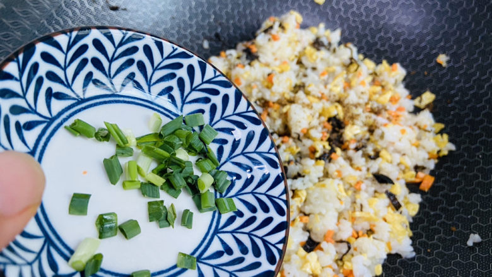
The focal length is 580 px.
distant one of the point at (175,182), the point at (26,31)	point at (26,31)
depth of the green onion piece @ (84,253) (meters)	0.231
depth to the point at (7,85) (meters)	0.228
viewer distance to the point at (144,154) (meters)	0.253
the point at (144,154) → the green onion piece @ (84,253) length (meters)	0.049
